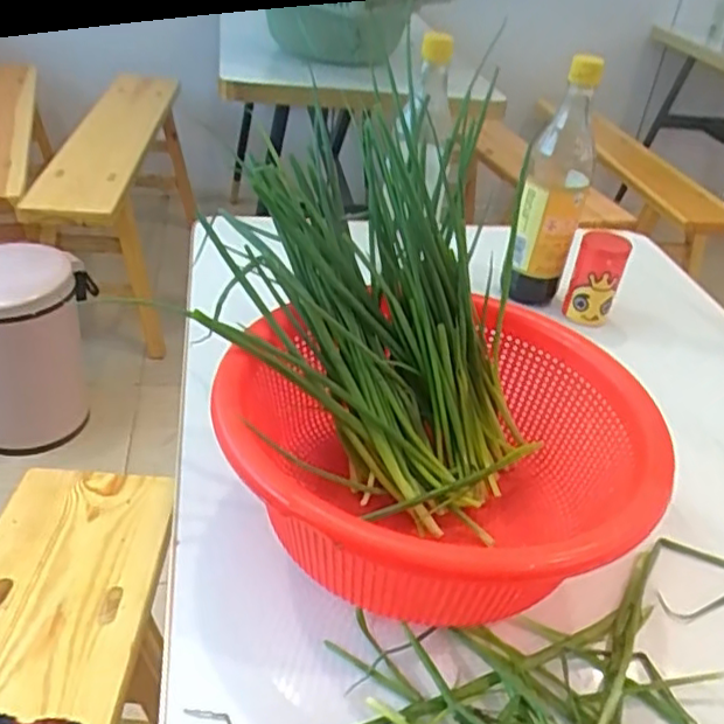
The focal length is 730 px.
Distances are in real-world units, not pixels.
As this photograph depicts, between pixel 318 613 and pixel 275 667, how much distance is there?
4.0 centimetres

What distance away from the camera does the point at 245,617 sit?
1.458 feet

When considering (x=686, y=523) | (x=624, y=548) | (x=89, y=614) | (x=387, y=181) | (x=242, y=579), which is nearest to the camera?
(x=624, y=548)

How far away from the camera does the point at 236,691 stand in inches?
16.00

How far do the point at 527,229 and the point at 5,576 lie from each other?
663 mm

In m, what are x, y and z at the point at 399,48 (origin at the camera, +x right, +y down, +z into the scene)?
(0.115, -0.953, 2.218)

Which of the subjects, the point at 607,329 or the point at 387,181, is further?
the point at 607,329

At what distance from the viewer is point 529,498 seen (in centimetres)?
55.0

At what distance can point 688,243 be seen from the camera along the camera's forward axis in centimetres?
216.3

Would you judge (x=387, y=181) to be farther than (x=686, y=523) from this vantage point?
Yes

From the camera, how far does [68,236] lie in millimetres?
1640

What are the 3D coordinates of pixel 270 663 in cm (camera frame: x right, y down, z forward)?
(-5.3, 17.4, 42.0)

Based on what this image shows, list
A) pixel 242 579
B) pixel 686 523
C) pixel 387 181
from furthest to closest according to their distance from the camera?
1. pixel 387 181
2. pixel 686 523
3. pixel 242 579

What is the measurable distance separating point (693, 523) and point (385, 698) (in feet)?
0.907

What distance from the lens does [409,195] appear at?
0.600 metres

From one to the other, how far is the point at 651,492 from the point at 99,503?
25.77 inches

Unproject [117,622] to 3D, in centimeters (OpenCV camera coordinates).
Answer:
(-24.6, 26.3, 73.4)

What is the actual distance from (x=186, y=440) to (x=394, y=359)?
17.0cm

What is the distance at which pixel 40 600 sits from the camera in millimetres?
756

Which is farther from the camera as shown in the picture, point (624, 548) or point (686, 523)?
point (686, 523)

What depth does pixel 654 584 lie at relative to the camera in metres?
0.492

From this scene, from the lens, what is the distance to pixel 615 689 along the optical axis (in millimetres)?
411

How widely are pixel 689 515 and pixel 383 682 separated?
10.79 inches
